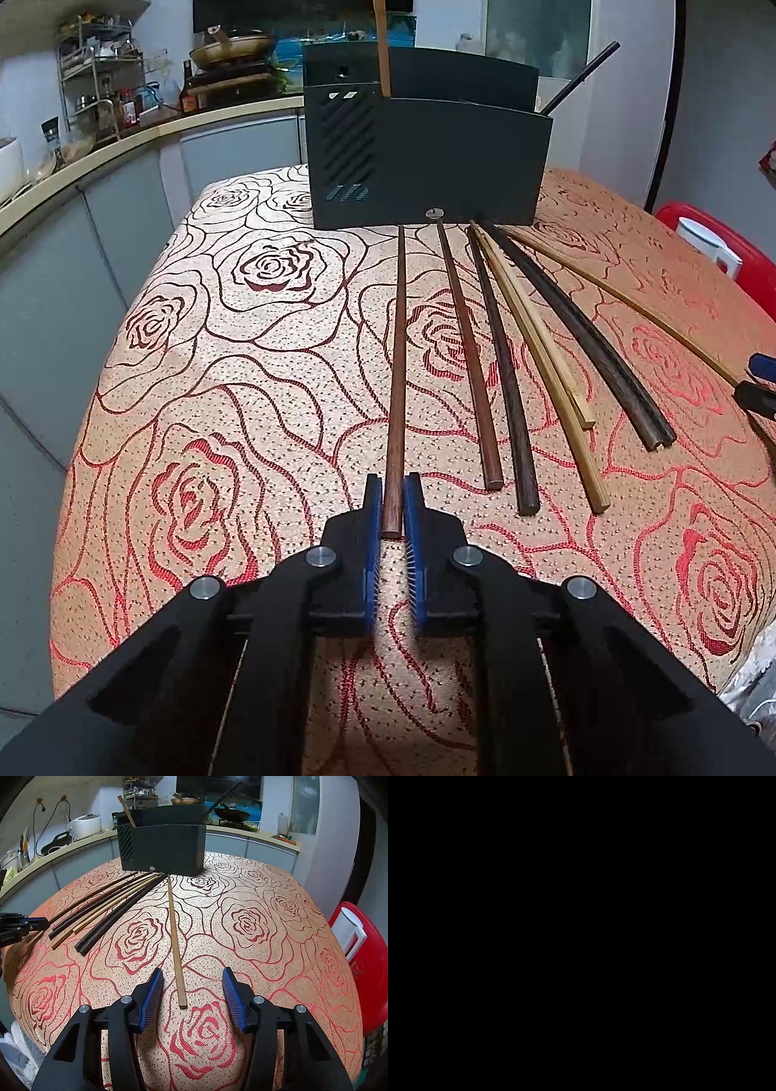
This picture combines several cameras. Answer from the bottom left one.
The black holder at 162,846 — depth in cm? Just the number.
27.3
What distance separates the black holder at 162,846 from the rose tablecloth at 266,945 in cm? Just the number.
27.5
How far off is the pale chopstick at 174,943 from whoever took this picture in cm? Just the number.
15.9
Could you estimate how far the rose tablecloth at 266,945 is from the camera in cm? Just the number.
16.4
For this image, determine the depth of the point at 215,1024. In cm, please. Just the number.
10.0
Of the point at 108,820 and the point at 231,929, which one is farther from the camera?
point at 108,820
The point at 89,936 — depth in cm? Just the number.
15.4
